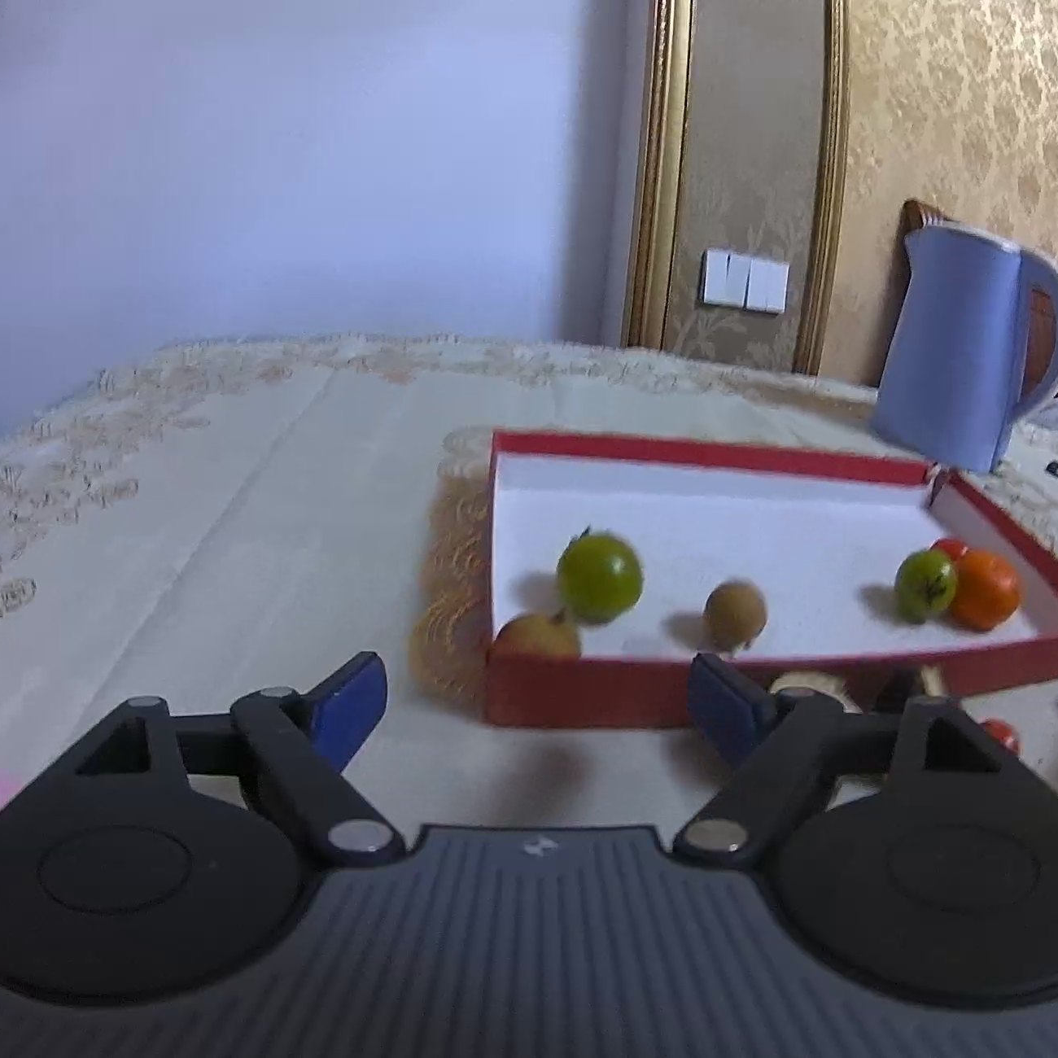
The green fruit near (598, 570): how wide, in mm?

34 millimeters

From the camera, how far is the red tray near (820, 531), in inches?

13.0 inches

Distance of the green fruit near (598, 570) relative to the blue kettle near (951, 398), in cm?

45.3 centimeters

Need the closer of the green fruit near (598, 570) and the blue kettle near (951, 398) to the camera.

The green fruit

